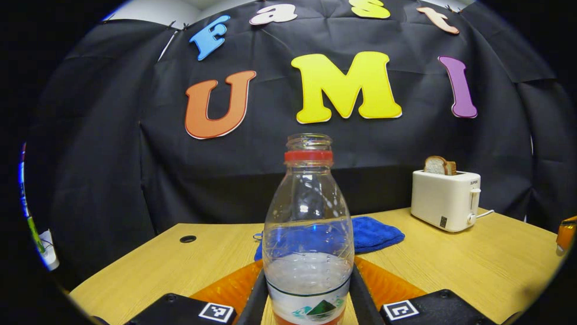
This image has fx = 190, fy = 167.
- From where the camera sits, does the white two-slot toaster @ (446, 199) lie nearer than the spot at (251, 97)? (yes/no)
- yes
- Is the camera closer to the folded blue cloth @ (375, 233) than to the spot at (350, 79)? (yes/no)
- yes
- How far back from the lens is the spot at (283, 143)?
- around 559 mm
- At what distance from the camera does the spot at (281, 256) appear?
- around 90 mm
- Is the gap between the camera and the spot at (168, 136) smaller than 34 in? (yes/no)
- yes
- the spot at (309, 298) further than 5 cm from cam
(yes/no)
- yes
